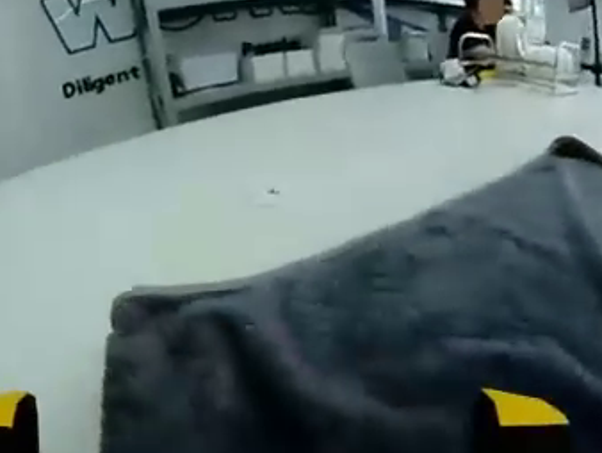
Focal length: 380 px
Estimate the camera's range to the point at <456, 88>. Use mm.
1063

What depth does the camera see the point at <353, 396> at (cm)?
16.7

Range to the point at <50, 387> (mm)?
178

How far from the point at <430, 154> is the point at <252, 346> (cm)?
39.3

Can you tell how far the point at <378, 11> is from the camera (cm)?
226.8

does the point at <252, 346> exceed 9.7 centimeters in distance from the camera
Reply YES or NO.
YES

